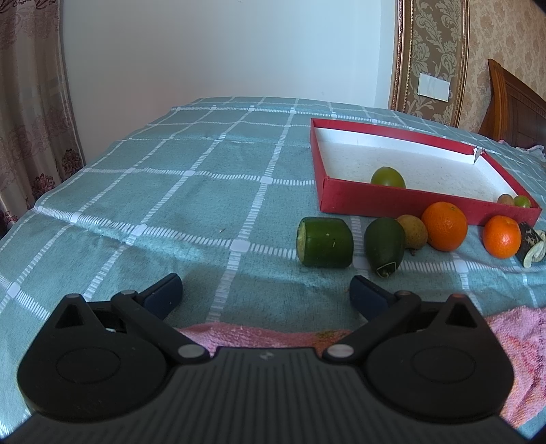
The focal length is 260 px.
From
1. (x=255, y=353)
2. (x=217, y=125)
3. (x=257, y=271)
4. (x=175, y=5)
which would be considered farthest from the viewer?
(x=175, y=5)

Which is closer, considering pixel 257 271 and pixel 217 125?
pixel 257 271

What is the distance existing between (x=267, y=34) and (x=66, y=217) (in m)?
0.812

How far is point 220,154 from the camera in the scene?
321 millimetres

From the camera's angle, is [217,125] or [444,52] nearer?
[217,125]

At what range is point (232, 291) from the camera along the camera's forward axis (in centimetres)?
15.2

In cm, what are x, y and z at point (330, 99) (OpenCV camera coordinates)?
(23.5, -43.1, 85.1)

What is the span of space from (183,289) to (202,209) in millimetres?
89

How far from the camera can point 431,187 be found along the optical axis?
0.856 feet

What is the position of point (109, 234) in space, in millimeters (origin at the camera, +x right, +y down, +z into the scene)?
(-136, 15, 191)

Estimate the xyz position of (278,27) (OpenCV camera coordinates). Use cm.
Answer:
(4.2, -63.7, 68.5)

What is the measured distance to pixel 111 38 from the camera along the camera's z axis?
60.9 centimetres

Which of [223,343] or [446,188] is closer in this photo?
[223,343]

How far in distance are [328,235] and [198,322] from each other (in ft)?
0.305

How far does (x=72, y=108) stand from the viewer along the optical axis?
0.711 m

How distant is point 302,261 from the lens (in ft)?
0.522

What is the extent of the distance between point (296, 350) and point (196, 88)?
0.901 metres

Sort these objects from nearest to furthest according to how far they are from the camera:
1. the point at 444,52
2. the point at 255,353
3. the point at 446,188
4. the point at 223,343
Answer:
the point at 255,353
the point at 223,343
the point at 446,188
the point at 444,52

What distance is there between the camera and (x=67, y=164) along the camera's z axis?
2.587ft

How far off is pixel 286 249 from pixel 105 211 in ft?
0.590

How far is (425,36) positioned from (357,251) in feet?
3.203

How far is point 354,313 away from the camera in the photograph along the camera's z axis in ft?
0.453

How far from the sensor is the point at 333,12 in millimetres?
656
